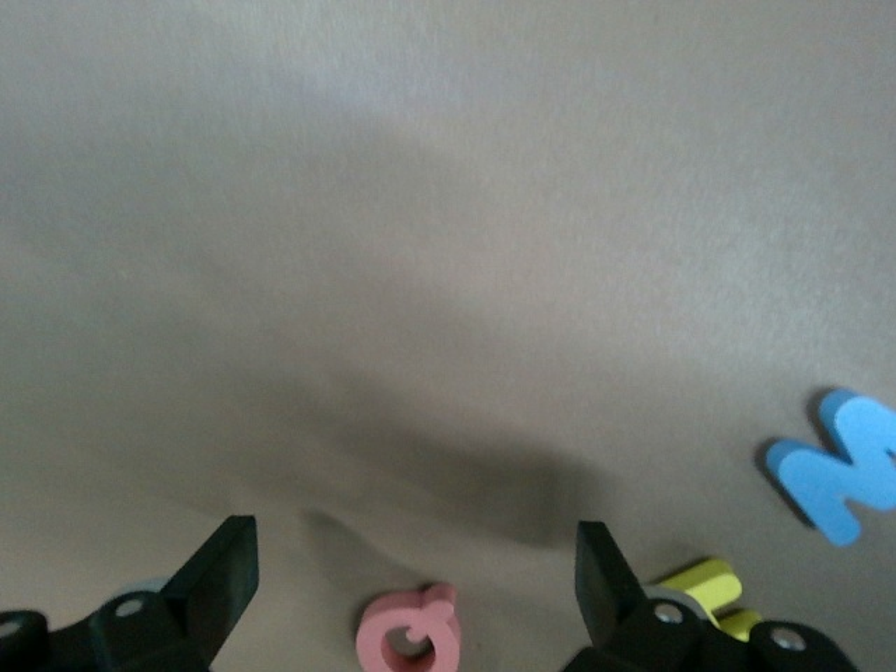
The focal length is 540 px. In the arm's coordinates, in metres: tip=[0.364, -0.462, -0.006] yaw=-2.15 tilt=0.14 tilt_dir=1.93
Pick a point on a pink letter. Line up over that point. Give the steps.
Pink letter: pixel (408, 634)
Going straight down, the gripper lands at: (419, 544)
Gap right in the image ~ -0.003 m
Gap up in the image ~ -0.026 m
Image right, in the arm's axes = (cos(yaw), sin(yaw)) = (cos(-2.15), sin(-2.15)) = (-0.547, -0.837)
Image up, in the arm's axes = (-sin(yaw), cos(yaw)) = (0.837, -0.547)
Move = gap right * image right + gap up * image up = -0.003 * (-0.547, -0.837) + (-0.026) * (0.837, -0.547) = (-0.020, 0.017) m
Goal = tip + move = (0.364, -0.462) + (-0.020, 0.017) = (0.344, -0.445) m
Distance to move = sqrt((-0.020)**2 + 0.017**2) = 0.026 m
Already lined up (within 0.02 m)? 0.026 >= 0.02, so no
